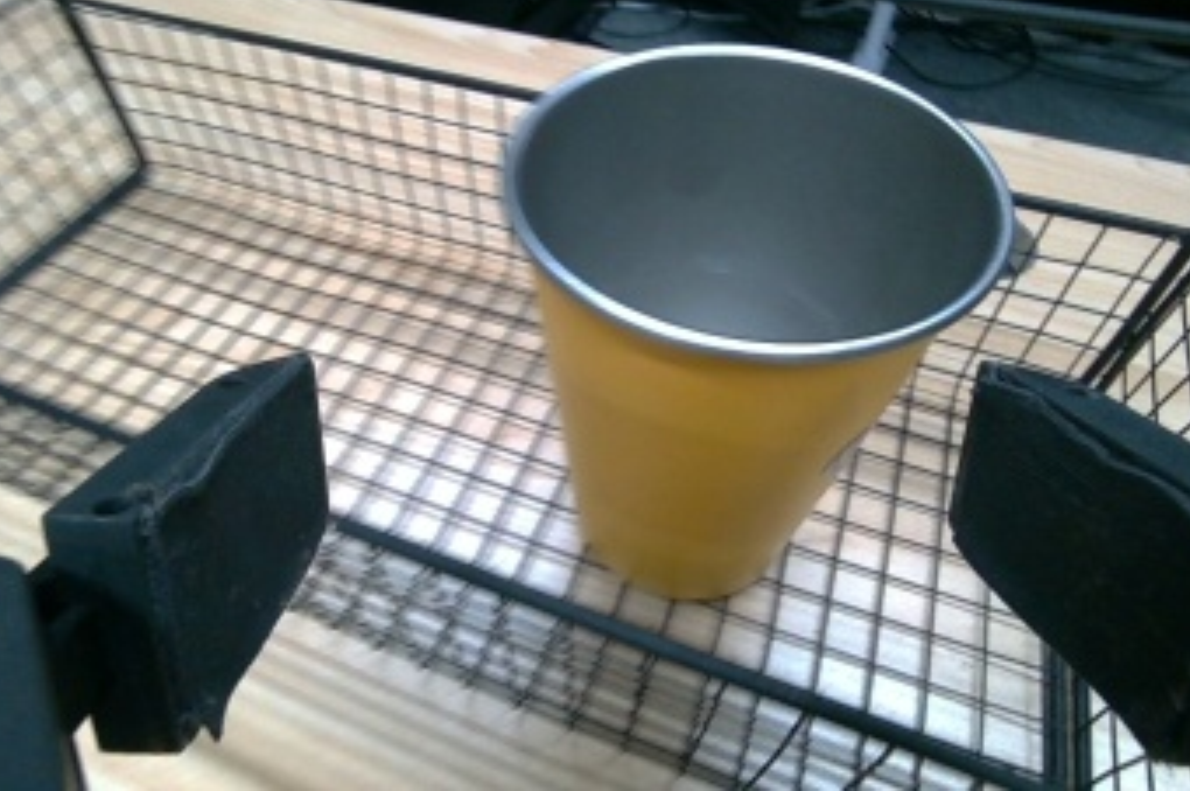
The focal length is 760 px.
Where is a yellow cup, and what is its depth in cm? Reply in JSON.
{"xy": [761, 208], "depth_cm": 17.7}
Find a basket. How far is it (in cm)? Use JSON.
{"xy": [159, 197], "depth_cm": 31.4}
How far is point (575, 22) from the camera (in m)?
1.742
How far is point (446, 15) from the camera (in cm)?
137.6
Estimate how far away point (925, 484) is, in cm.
22.2
